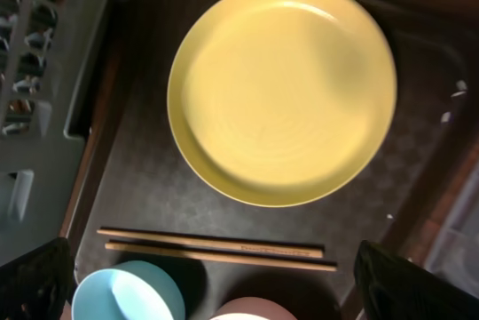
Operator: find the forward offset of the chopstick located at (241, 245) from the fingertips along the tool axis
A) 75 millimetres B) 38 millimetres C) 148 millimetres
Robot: C
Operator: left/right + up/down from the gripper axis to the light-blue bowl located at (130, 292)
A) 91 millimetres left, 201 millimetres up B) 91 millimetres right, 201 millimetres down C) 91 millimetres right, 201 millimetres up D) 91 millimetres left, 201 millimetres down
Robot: D
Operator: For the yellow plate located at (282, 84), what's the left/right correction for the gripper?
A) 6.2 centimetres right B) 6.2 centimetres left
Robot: A
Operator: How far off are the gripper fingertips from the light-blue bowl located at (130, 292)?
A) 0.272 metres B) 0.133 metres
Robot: A
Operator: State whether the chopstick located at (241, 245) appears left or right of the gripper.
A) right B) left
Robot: A
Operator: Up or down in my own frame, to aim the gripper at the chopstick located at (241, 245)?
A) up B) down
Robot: B
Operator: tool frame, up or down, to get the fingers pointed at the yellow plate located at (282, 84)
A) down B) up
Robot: B
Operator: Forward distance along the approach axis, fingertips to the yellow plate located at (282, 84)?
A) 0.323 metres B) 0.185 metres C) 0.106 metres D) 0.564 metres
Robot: B
